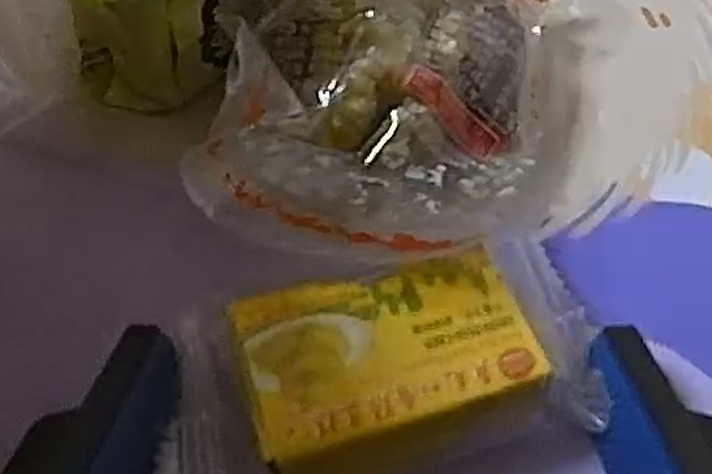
(1) How far into the scene is the yellow box, counting from the camera?
Solution: About 10.6 cm
(2) What is the true length of the yellow box, not its size in pixels?
Solution: About 4.2 cm
